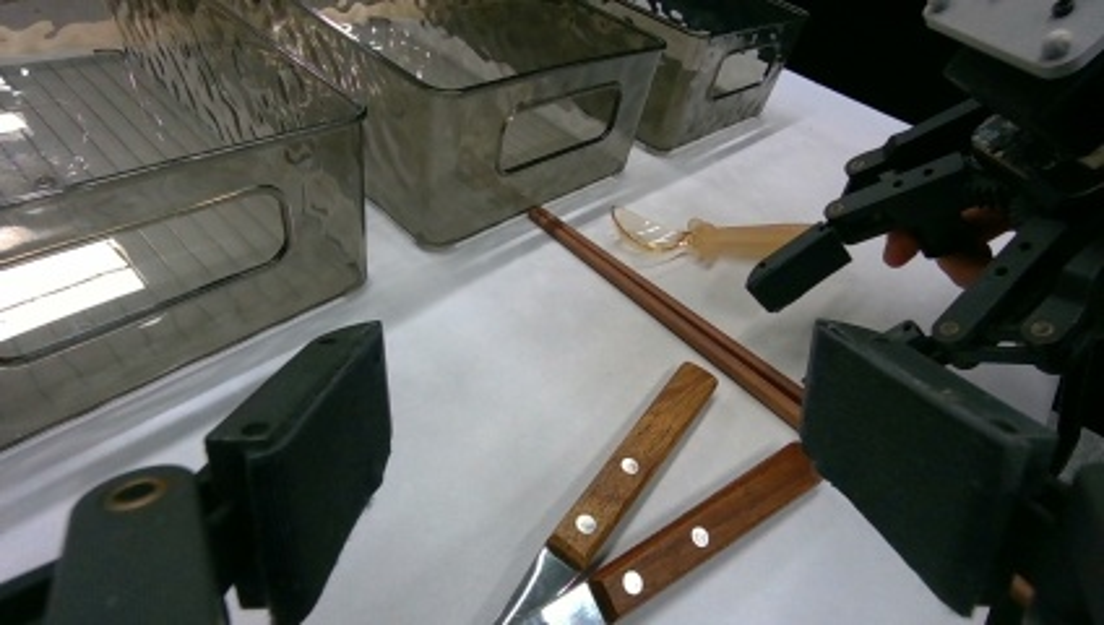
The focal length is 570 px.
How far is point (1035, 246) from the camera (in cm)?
17.3
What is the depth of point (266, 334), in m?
0.208
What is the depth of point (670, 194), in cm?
33.7
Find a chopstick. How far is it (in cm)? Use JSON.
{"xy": [732, 358], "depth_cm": 24.2}
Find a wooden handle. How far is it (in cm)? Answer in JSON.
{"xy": [587, 524], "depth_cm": 16.6}
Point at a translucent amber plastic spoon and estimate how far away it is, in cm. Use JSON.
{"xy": [738, 240], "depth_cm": 29.5}
